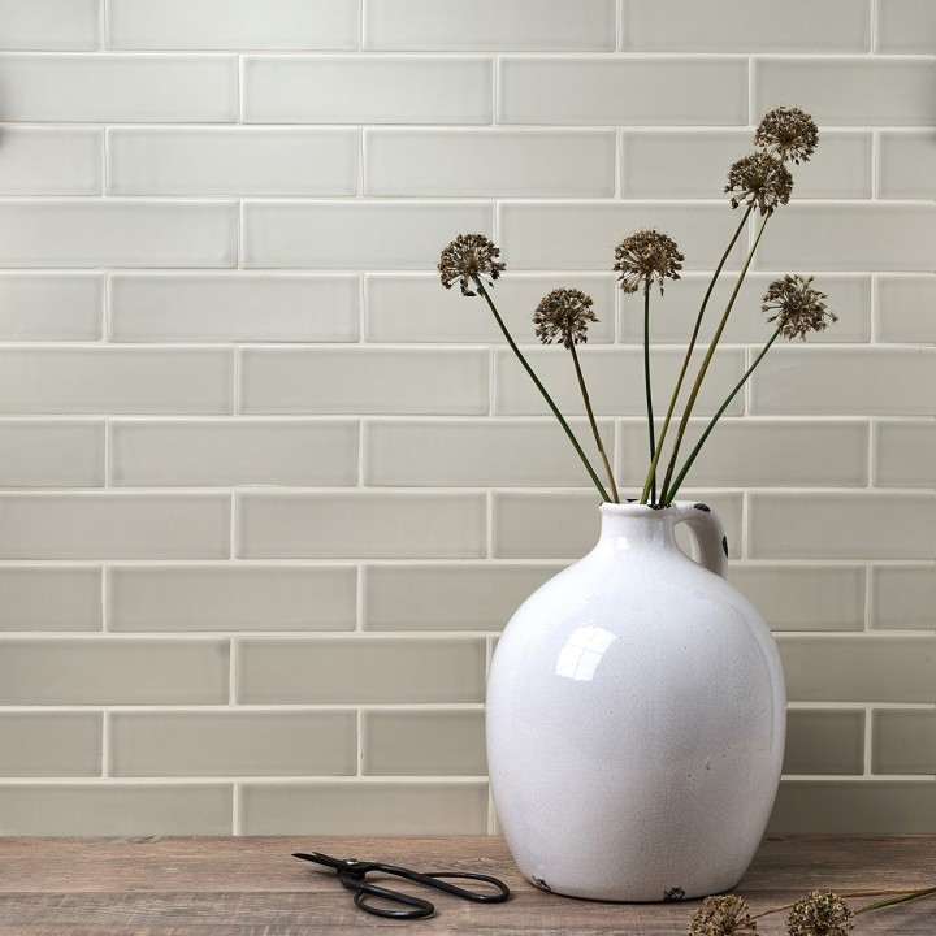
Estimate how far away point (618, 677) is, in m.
0.977
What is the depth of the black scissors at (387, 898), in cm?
104.1
